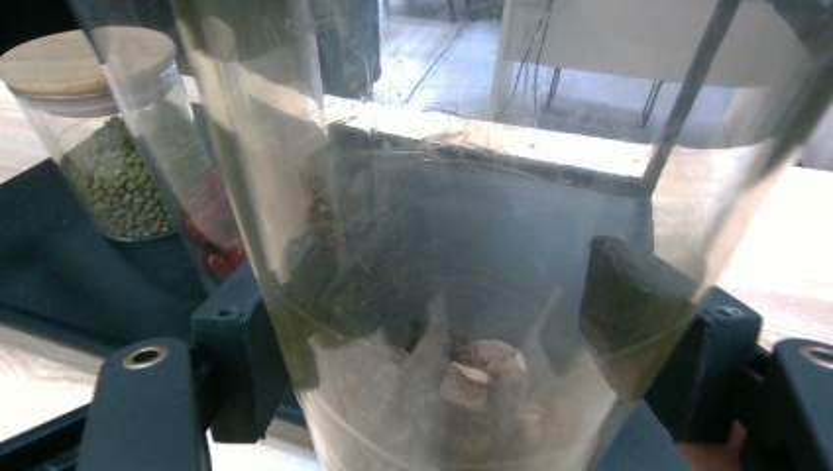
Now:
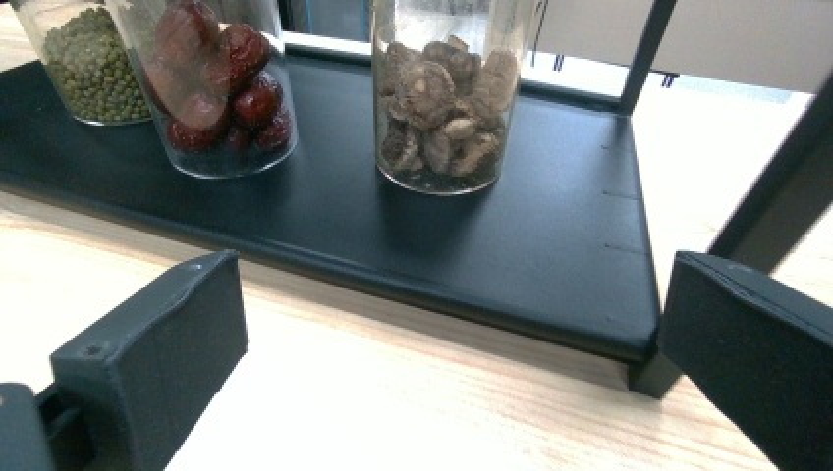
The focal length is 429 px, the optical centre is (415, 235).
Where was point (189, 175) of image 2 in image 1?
hidden
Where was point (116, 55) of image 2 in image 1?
[146, 177]
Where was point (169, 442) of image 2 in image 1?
on the gripper
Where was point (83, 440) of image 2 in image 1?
on the gripper
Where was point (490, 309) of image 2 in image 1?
out of view
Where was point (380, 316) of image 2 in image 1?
out of view
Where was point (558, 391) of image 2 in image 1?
out of view
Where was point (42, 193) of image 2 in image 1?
[82, 339]
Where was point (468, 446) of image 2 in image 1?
out of view
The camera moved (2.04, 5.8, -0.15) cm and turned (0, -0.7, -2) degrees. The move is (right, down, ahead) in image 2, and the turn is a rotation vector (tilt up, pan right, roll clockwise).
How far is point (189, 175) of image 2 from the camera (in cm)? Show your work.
Same point in image 1: hidden, so can't triangulate
Depth ≈ 19.9 cm
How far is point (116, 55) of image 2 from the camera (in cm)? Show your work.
Same point in image 1: (146, 177)
Lens distortion: small
Without the rotation = (146, 177) rotated by (0, 0.7, 2) degrees = (155, 168)
Shift in y = 168 - 55 = 113 px
Pixels from centre = 168 - 235 = -67 px
Depth = (focal length × move down - pixels from centre × move ahead) / shift = (429 × 5.8 - (-67) × (-0.15)) / 113 = (2488.2 - 10.05) / 113 = 2478.15 / 113 = 21.9 cm
